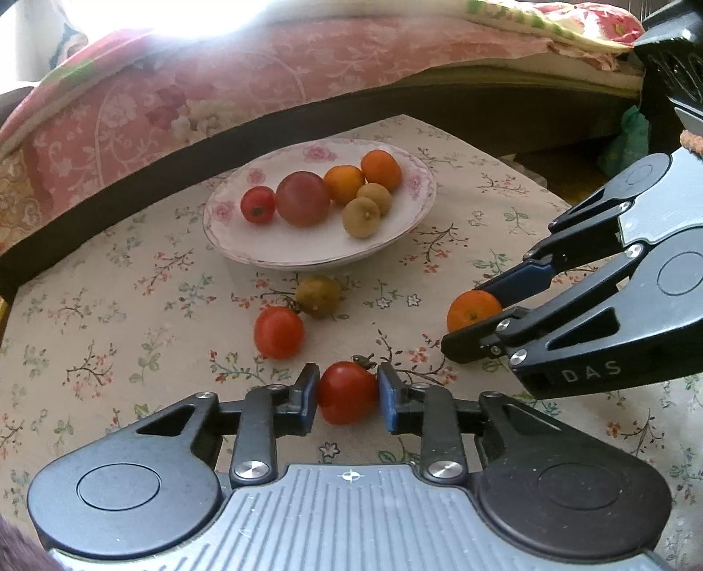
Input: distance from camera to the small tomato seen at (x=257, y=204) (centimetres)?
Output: 24.2 centimetres
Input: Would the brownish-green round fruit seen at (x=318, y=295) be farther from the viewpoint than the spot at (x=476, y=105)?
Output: no
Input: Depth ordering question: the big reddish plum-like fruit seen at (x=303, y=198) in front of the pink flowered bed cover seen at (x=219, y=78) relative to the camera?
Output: yes
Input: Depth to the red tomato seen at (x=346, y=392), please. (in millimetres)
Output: 141 millimetres
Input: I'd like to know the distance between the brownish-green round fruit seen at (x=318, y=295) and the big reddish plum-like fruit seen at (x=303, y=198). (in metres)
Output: 0.085 metres
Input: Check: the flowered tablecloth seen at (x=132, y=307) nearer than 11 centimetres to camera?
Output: no
